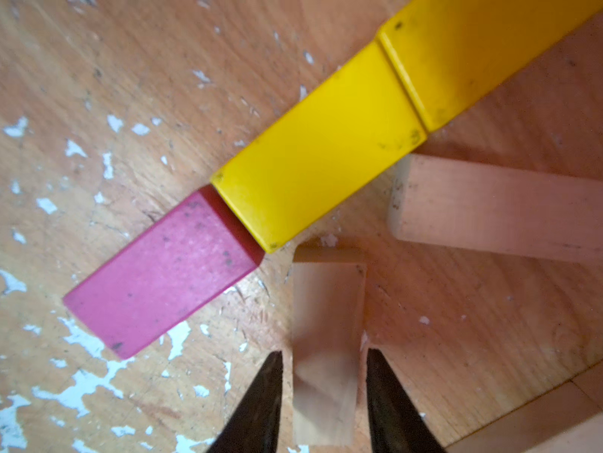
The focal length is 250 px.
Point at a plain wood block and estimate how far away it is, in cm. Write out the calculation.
Pixel: (327, 333)
Edges: (290, 343), (361, 345)
Size in pixels = √((361 - 290)² + (345 - 343)²) = 71 px
True size ≈ 2.4 cm
Depth = focal length · true size / size in pixels = 250 · 2.4 / 71 = 8.5 cm
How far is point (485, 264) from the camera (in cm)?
9.6
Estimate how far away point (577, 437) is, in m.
0.10
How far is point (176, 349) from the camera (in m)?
0.11
